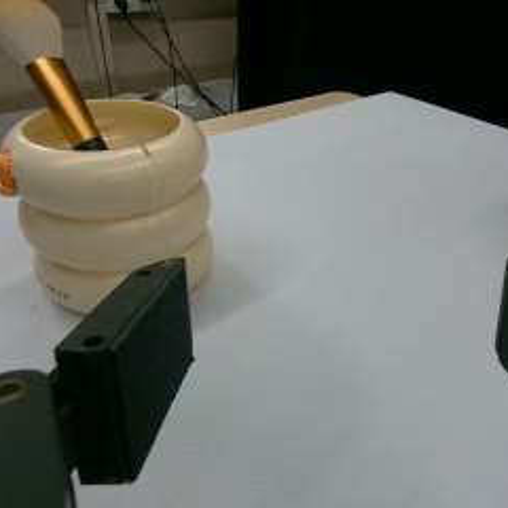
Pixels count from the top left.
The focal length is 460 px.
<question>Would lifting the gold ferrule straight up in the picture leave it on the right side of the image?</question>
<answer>no</answer>
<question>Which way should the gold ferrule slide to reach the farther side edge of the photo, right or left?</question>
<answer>right</answer>
